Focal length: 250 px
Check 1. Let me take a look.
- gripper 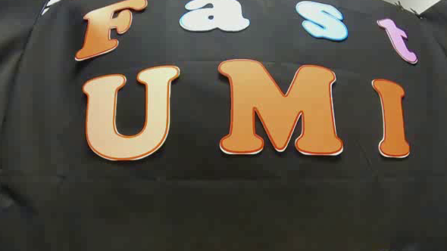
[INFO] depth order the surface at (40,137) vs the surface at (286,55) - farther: surface at (286,55)
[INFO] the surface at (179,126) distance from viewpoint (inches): 29
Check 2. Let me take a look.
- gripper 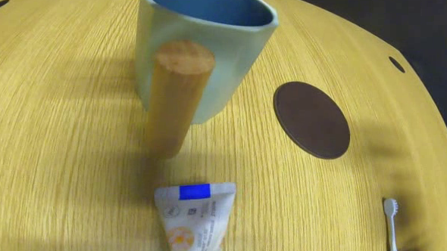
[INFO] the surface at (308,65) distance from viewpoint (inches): 12
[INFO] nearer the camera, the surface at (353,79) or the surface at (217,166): surface at (217,166)
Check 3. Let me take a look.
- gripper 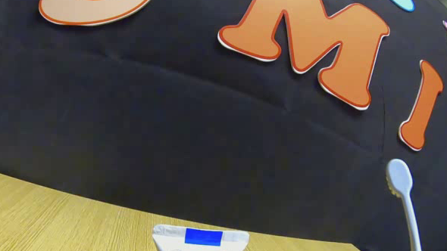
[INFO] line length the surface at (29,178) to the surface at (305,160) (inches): 24
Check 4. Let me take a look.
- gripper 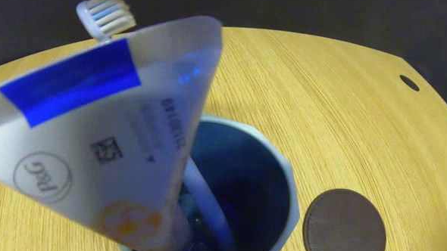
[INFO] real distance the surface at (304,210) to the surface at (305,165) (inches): 3
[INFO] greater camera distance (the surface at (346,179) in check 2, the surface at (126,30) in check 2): surface at (126,30) in check 2
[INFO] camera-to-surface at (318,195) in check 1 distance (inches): 27
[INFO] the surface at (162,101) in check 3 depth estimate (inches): 17
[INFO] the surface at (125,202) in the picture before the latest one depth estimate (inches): 17
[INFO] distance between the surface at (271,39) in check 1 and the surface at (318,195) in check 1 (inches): 26
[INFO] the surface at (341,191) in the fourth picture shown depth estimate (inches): 10
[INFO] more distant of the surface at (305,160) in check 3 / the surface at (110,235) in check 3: surface at (305,160) in check 3
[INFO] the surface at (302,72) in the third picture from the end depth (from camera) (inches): 11
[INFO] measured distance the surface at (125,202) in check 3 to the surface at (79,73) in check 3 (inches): 12
